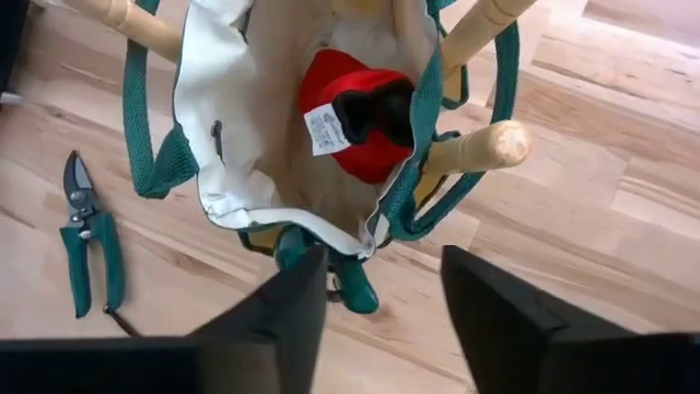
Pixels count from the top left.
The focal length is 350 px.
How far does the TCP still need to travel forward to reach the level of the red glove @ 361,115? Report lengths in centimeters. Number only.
7.9
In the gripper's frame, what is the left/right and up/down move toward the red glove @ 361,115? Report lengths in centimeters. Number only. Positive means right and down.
-0.9, -3.2
